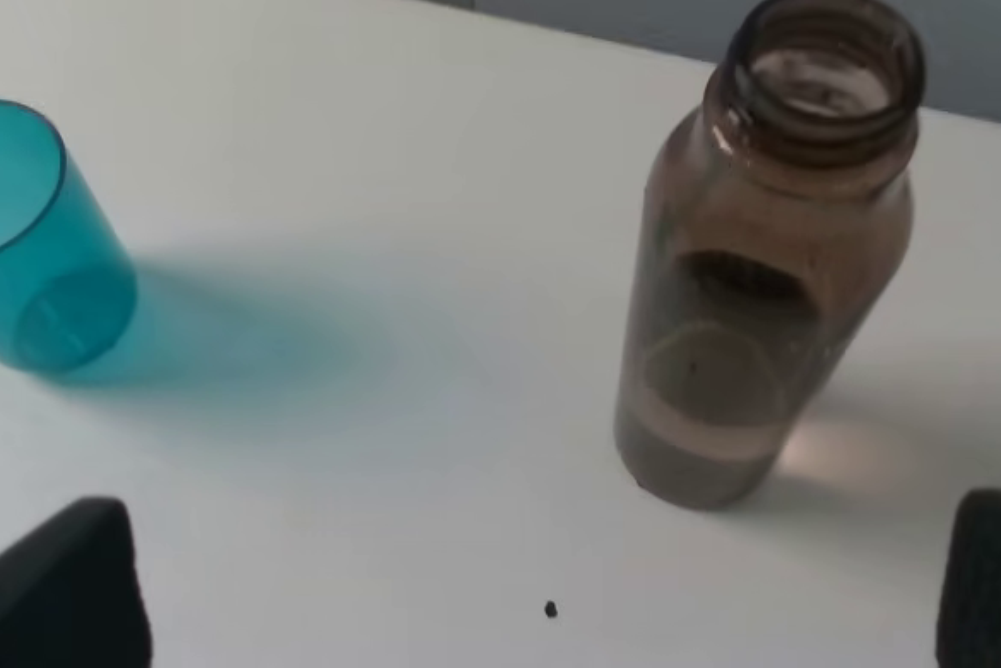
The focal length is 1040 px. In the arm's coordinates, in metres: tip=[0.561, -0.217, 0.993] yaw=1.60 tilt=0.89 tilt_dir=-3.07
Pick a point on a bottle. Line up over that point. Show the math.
Bottle: at (765, 274)
Where the gripper would land: below the image
Offset right in the image ~ 0.056 m
Offset up in the image ~ 0.083 m
Image right, in the arm's axes = (cos(yaw), sin(yaw)) = (cos(1.60), sin(1.60)) = (-0.029, 1.000)
Image up, in the arm's axes = (-sin(yaw), cos(yaw)) = (-1.000, -0.029)
Move = offset right * image right + offset up * image up = 0.056 * (-0.029, 1.000) + 0.083 * (-1.000, -0.029) = (-0.085, 0.054) m
New position = tip + move = (0.561, -0.217) + (-0.085, 0.054) = (0.476, -0.163) m
Distance to move = sqrt((-0.085)**2 + 0.054**2) = 0.101 m
Already lined up (within 0.02 m)? 0.101 >= 0.02, so no
